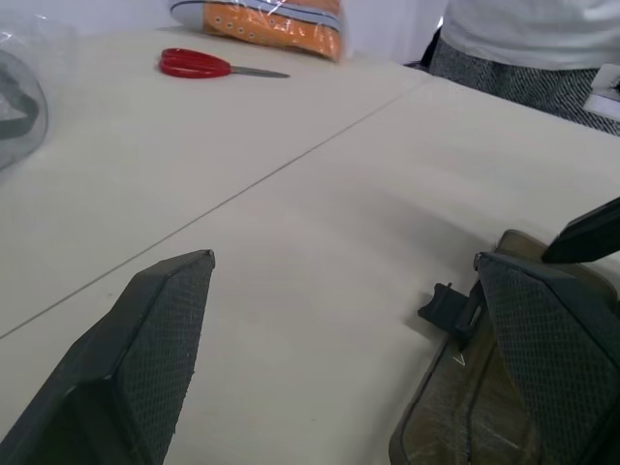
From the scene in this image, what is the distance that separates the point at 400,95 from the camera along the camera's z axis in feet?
1.84

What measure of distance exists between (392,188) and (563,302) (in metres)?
0.27

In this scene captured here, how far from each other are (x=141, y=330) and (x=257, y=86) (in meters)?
0.46

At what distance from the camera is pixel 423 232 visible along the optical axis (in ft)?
0.94

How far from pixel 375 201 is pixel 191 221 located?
0.14m

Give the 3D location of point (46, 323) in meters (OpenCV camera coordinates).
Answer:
(-0.130, 0.044, 0.186)

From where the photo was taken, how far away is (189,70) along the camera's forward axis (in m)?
0.45

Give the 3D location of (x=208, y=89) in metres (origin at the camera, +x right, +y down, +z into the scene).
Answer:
(-0.118, -0.167, 0.442)

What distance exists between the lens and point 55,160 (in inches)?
11.58

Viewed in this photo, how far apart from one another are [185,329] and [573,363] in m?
0.07

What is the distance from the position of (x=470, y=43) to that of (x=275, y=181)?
67.1 cm

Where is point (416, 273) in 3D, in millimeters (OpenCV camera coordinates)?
(68, 26, 248)

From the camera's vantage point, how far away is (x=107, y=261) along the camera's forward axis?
0.22 meters

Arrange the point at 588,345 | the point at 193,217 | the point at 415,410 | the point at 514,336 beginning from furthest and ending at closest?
the point at 193,217 > the point at 415,410 > the point at 514,336 > the point at 588,345

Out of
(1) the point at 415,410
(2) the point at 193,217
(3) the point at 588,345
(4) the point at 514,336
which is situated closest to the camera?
(3) the point at 588,345

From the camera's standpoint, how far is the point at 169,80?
1.457 feet

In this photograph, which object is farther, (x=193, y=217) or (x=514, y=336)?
(x=193, y=217)

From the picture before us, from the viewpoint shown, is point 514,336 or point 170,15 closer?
point 514,336

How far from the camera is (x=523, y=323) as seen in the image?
0.262 feet

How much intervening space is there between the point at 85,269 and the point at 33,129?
150 mm

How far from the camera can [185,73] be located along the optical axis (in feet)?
1.48

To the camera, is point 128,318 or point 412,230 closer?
point 128,318

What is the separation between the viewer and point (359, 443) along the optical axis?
0.531ft
